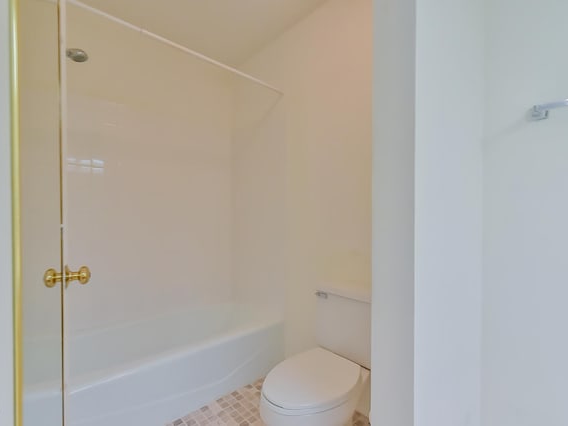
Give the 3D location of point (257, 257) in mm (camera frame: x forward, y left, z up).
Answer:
(2232, 218, -366)

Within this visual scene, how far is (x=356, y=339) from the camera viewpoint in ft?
4.67

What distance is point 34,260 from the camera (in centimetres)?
69

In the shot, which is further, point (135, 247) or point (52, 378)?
point (135, 247)

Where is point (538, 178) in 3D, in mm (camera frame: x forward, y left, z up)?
(941, -882, 119)

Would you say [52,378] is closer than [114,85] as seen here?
Yes

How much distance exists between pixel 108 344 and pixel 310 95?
220 centimetres

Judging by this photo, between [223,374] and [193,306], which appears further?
[193,306]

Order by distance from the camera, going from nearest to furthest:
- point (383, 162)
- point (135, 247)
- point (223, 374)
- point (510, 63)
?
point (383, 162) < point (510, 63) < point (223, 374) < point (135, 247)

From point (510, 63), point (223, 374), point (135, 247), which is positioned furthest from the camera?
point (135, 247)

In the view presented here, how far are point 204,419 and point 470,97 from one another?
2001mm

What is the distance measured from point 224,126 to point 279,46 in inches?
32.6

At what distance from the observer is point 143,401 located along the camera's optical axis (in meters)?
1.40

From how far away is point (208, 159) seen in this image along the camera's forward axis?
2.40 meters

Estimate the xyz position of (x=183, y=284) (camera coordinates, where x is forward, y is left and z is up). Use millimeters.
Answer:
(2260, 837, -596)

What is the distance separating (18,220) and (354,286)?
54.9 inches

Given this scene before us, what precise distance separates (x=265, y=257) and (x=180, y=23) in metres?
1.77

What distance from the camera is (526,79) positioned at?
969mm

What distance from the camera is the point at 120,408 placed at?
1.34 m

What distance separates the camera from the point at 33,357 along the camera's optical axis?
0.69 meters

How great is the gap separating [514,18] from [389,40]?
0.63m

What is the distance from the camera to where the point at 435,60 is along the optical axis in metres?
0.80

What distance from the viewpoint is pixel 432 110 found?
80cm
